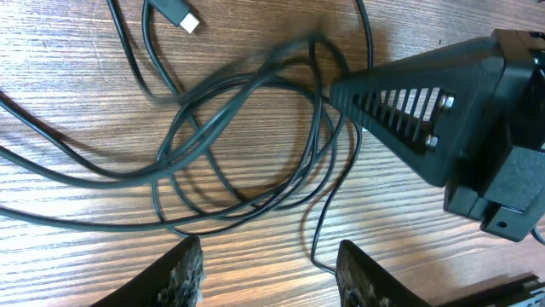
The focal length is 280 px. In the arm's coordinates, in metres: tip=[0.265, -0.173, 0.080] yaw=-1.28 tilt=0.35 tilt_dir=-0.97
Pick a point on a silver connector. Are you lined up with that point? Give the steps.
Silver connector: at (190, 21)
Spot straight below the gripper: (224, 158)
Offset right in the image ≈ -0.015 m
Offset up in the image ≈ 0.079 m
Image right, in the arm's axes = (cos(yaw), sin(yaw)) = (cos(-1.28), sin(-1.28)) = (0.287, -0.958)
Image up, in the arm's axes = (-sin(yaw), cos(yaw)) = (0.958, 0.287)
Move = offset right * image right + offset up * image up = -0.015 * (0.287, -0.958) + 0.079 * (0.958, 0.287) = (0.071, 0.037) m
Target = tip + move = (0.265, -0.173) + (0.071, 0.037) = (0.336, -0.136) m
Distance to move = sqrt(0.071^2 + 0.037^2) = 0.080 m
Lined up (within 0.02 m)? 0.080 >= 0.02, so no
